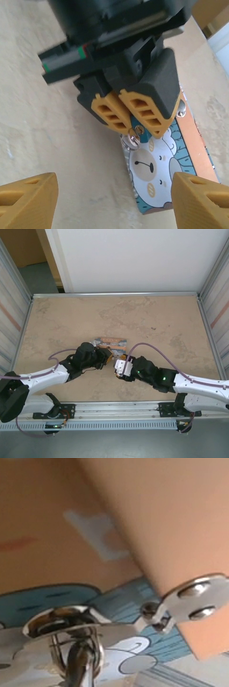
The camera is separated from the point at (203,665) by 70.6 cm.
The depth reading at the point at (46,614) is 8.3 cm.
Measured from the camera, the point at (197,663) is 70.9 cm away.
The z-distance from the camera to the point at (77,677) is 7.5 cm.
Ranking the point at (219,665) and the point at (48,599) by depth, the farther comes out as the point at (219,665).
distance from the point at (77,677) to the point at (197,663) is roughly 65.8 cm
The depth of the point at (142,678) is 72.5 cm.
